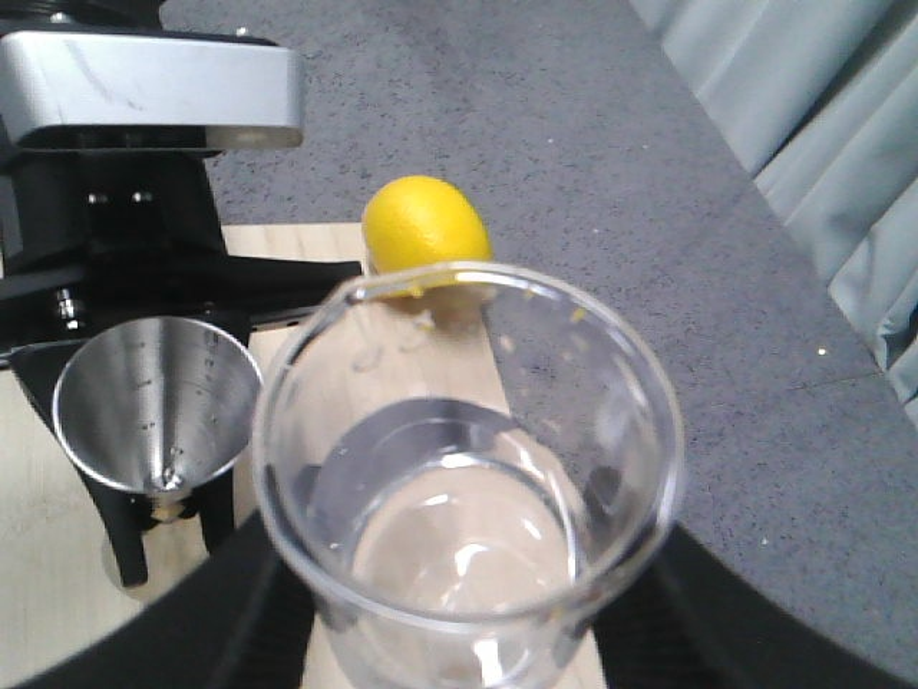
<question>4 in: is the jigger wider than that? Answer yes or no.</question>
<answer>No</answer>
<question>How far off is the jigger from whoever took this picture? In inches, please. Roughly is fine.</question>
<answer>Approx. 7 in</answer>
